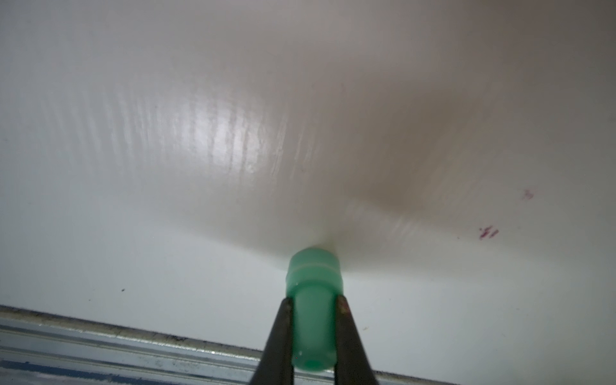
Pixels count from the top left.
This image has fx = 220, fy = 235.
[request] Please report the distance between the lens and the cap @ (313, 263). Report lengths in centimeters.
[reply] Roughly 9.1 centimeters
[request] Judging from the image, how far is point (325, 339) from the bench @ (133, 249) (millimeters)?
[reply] Roughly 88 millimeters
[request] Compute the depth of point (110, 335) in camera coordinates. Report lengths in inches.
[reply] Roughly 5.1 inches
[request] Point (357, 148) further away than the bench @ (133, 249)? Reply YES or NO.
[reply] NO
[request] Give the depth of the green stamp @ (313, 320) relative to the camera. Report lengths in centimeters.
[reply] Roughly 7.4 centimeters
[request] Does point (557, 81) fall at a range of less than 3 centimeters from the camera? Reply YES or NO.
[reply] NO
